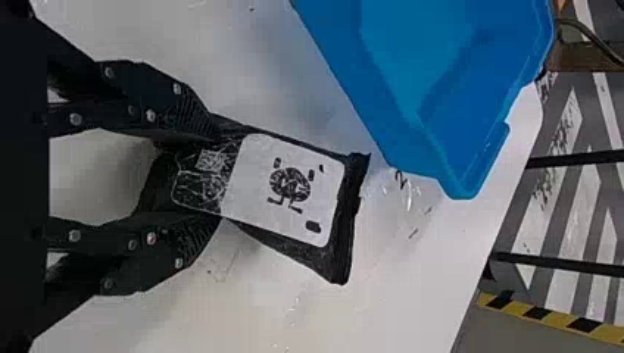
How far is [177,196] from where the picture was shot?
180 millimetres
